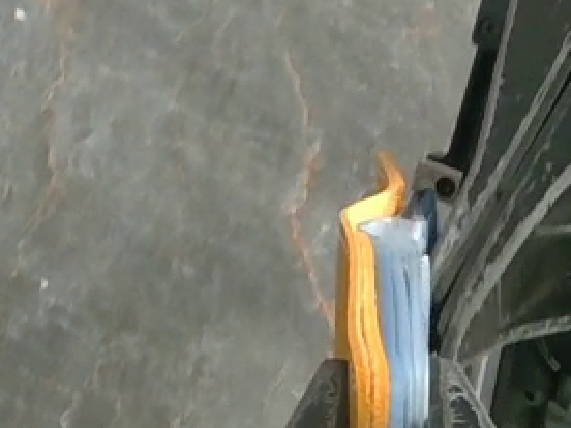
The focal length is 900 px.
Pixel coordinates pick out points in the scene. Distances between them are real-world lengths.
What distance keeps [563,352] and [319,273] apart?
13.5cm

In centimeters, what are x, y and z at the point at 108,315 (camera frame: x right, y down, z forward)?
(-6.8, 4.0, 36.1)

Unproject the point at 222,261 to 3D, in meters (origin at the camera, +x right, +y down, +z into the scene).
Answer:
(-0.026, 0.021, 0.402)

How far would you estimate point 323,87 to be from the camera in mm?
499

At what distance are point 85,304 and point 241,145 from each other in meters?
0.123

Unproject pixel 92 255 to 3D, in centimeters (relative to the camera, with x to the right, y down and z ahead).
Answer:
(-7.6, 1.7, 37.2)

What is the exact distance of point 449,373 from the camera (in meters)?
0.129

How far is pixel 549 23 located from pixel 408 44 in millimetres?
376

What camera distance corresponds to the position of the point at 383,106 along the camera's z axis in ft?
1.707

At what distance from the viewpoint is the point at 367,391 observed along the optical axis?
113 mm

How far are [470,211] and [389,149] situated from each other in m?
0.333

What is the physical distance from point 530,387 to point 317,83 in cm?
20.1

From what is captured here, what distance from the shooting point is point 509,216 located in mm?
171

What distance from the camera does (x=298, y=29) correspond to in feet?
1.690

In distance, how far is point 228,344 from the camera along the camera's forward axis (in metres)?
0.381

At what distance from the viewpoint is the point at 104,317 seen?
360 mm

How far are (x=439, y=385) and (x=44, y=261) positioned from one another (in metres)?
0.264

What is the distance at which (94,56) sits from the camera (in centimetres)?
42.7
